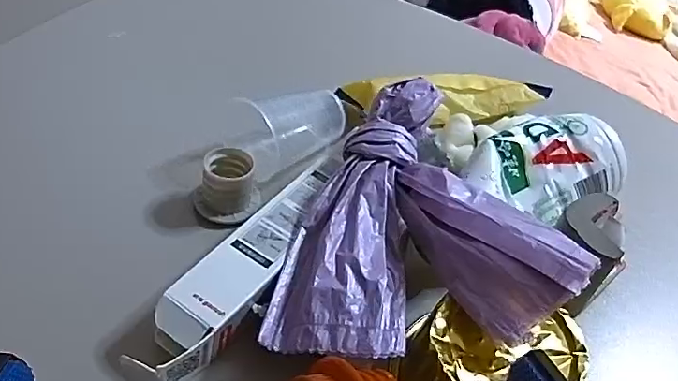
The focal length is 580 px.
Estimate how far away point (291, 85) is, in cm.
37.1
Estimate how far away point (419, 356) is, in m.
0.206
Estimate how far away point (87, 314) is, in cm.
23.4
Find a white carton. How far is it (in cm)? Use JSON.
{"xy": [196, 318], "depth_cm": 20.7}
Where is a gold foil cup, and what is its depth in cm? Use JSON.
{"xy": [450, 369], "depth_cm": 19.3}
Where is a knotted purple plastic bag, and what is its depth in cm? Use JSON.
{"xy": [342, 288], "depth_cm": 21.2}
